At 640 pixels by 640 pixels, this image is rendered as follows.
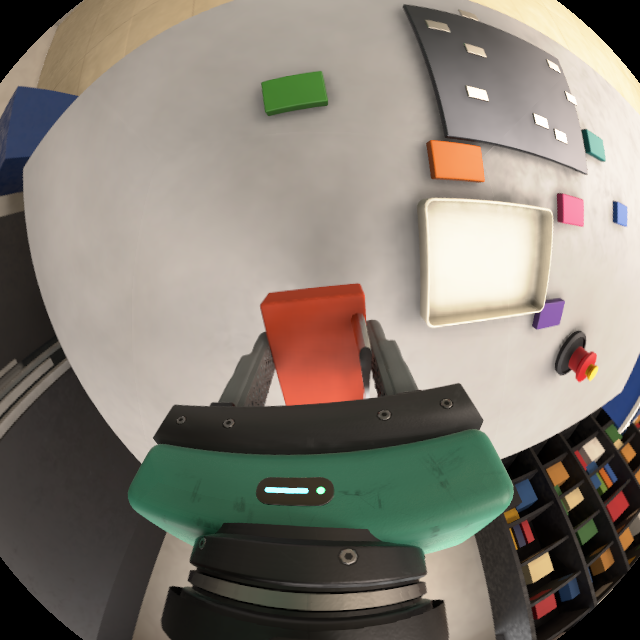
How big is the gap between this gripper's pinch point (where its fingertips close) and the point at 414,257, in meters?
0.139

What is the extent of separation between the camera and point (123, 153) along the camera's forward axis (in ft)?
0.579

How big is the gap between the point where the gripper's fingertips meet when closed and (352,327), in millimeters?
43

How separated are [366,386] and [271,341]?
64mm

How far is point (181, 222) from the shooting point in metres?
0.220

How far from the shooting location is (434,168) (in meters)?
0.177

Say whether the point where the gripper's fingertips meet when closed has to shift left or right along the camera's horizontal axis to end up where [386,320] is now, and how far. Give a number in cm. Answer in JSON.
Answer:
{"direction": "right", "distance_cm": 7.4}

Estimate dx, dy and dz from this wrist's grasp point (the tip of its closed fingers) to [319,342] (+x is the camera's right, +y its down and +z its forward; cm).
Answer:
(0.0, 0.1, -2.3)

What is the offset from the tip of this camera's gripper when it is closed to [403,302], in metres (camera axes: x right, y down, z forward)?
(0.090, -0.032, 0.084)

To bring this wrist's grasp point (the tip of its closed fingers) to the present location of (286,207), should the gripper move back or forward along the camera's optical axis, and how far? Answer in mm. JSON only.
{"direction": "forward", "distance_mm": 49}

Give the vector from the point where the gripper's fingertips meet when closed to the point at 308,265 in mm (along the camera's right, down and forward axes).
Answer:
(-11, -68, 73)

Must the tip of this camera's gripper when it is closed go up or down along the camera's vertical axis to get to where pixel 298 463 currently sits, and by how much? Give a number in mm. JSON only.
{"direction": "down", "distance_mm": 25}

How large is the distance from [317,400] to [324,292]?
77 mm

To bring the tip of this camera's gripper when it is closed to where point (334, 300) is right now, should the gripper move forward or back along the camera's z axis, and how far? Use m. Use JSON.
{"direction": "back", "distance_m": 0.034}

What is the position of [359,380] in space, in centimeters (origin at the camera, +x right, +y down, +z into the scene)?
(2.6, 4.0, 15.3)

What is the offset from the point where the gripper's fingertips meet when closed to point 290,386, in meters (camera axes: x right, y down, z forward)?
(-0.020, 0.032, -0.007)

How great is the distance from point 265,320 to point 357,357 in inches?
2.36

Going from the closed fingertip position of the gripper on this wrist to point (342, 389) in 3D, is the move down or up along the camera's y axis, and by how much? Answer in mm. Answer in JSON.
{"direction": "down", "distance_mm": 34}

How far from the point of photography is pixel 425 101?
0.154 m

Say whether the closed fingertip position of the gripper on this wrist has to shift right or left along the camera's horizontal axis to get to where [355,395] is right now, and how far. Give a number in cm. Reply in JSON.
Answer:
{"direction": "right", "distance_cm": 2.5}
